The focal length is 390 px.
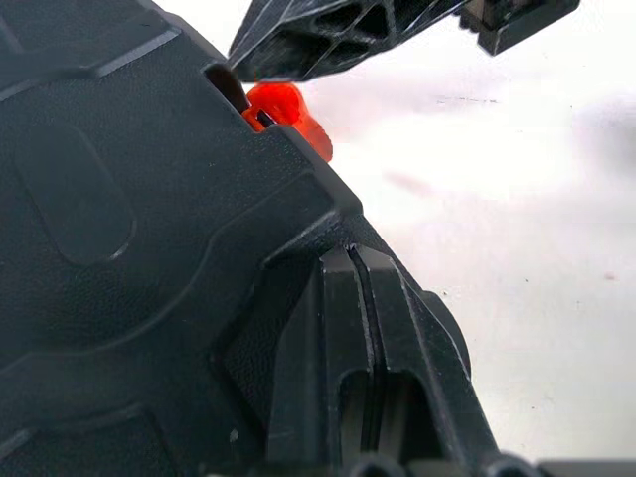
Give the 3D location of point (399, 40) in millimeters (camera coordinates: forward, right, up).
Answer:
(94, 20, 49)

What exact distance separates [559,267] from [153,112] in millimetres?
159

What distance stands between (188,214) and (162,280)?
0.070 feet

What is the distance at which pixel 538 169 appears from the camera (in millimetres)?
173

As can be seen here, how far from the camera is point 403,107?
0.623ft

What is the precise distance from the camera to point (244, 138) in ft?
0.378

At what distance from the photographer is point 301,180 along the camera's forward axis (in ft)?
0.351

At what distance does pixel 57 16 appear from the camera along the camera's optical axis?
148 mm

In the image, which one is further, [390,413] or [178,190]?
[178,190]

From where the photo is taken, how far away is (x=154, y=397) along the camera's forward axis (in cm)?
8.5

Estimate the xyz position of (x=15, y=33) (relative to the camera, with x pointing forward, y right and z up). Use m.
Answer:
(0.146, -0.112, 0.078)

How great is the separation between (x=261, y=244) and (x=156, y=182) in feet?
0.126

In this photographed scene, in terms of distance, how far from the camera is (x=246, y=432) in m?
0.081

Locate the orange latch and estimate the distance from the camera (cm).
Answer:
(283,110), 14.5 cm

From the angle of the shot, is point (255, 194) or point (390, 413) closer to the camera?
point (390, 413)

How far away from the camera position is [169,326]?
3.58 inches

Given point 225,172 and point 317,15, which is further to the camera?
point 225,172

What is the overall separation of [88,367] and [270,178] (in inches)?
2.50
